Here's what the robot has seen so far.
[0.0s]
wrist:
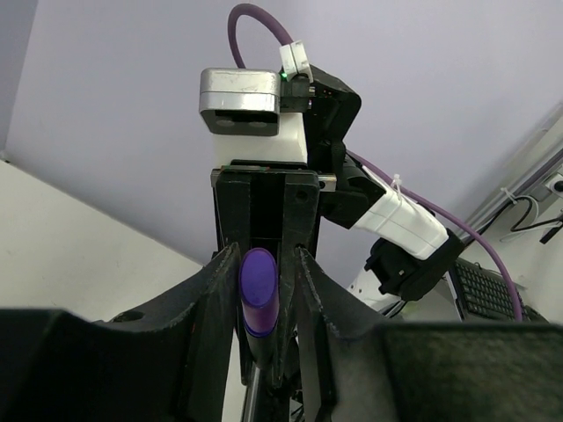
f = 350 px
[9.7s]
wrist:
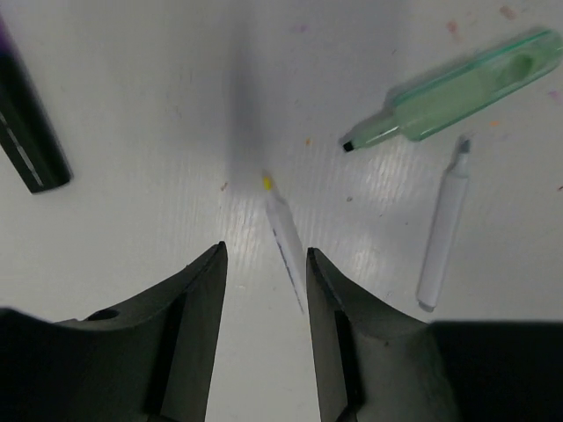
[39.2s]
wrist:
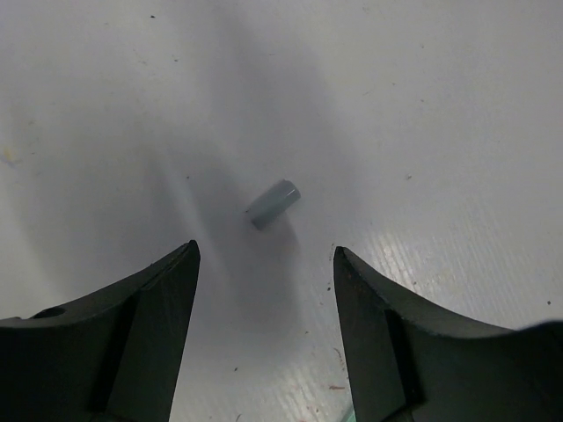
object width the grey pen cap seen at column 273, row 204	1.5 centimetres
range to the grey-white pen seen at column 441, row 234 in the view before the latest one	21.4 centimetres
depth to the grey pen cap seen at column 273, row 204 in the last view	19.3 centimetres
